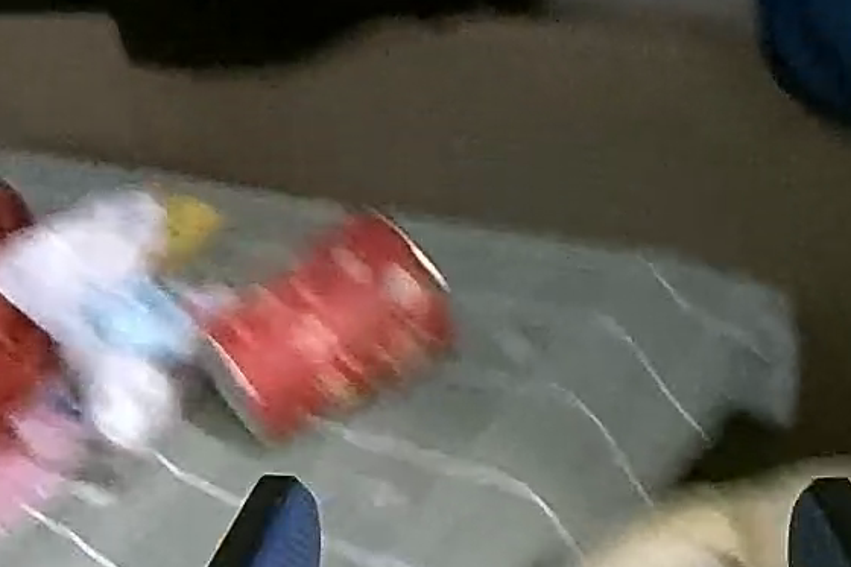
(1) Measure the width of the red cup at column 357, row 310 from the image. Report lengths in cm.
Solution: 5 cm
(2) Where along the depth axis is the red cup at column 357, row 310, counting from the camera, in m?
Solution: 0.33 m
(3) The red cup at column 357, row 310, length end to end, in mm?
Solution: 90 mm
